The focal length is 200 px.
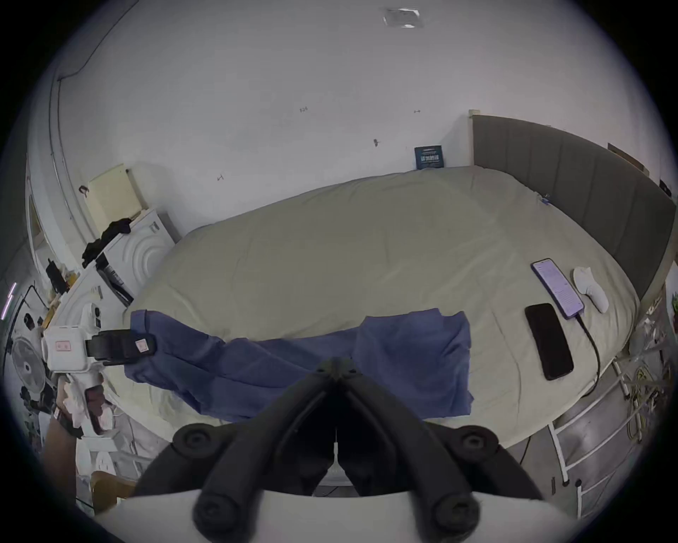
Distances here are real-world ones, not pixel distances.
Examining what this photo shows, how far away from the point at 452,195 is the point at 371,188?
0.369m

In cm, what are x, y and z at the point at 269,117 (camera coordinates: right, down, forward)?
(-37.9, -84.3, 84.6)

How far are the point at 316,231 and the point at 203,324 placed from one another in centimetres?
44.3

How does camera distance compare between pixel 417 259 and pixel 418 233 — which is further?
pixel 418 233

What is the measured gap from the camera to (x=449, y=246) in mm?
439

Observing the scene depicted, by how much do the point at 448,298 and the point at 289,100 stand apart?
1.161 m

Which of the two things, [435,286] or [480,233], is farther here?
[480,233]

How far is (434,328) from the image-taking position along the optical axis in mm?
251

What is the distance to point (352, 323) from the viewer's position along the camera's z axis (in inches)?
14.07

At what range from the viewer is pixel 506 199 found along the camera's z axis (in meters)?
0.505

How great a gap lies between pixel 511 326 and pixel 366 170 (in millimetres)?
1061

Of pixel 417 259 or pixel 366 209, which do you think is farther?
pixel 366 209

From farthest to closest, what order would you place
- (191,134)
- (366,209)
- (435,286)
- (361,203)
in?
(191,134), (361,203), (366,209), (435,286)

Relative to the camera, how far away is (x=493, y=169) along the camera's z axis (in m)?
0.724

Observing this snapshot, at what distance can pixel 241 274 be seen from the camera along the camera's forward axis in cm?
56.8

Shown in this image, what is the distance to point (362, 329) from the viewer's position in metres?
0.292

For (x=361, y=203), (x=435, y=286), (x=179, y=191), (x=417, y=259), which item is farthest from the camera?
(x=179, y=191)

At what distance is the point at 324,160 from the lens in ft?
3.356

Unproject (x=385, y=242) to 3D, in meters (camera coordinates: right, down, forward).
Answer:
(0.121, -0.077, 0.512)

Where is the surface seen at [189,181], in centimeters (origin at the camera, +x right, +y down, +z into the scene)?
(-103.0, -62.2, 103.7)

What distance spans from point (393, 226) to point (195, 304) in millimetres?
644

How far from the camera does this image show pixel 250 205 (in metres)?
1.183

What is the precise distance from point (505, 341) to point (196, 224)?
1760mm
